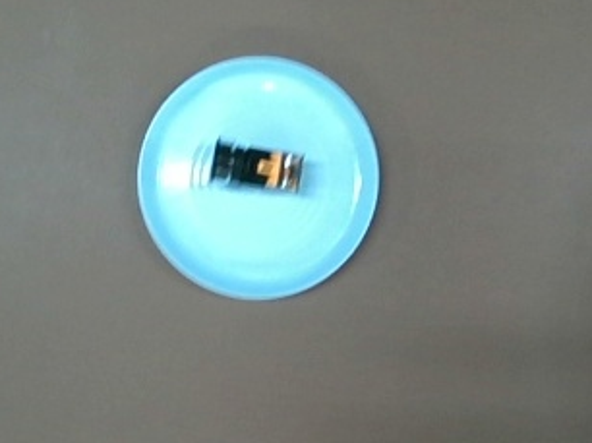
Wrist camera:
Query: Confirm or deny: the light blue plate is wider than 8cm.
Result: Yes
Query: Estimate depth: the light blue plate.
Result: That's 59.6cm.
